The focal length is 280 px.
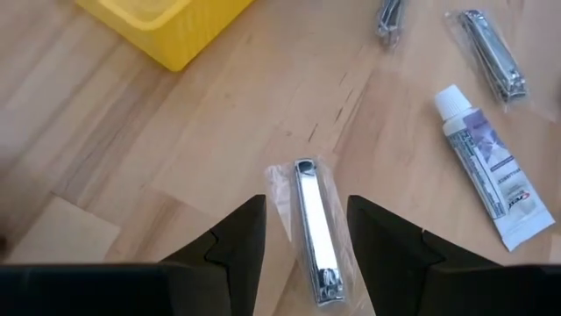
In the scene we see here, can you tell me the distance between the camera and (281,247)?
0.157m

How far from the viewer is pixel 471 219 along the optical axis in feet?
0.564

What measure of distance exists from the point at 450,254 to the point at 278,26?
0.611ft

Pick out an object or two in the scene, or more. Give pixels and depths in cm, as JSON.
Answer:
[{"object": "nail clipper", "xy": [315, 233], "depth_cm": 15.1}, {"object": "tube", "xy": [486, 165], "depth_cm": 16.7}]

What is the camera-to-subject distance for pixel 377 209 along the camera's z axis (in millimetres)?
90

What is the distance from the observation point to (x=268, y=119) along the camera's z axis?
7.07 inches

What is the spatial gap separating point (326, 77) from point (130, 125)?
5.06 inches

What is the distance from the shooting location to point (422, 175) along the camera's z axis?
178 mm

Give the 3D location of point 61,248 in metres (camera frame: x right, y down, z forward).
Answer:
(-0.116, 0.046, 0.147)

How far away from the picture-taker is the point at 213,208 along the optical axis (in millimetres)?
160

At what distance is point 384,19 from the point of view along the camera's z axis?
0.205 m

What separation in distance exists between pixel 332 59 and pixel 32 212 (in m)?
0.201

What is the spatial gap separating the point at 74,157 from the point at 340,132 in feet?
0.520

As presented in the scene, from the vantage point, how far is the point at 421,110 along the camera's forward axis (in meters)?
0.192

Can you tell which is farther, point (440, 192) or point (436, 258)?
point (440, 192)

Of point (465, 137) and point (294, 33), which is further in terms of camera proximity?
point (294, 33)

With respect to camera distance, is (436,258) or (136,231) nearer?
(436,258)

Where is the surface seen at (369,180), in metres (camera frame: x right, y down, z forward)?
(0.053, 0.012, 0.174)
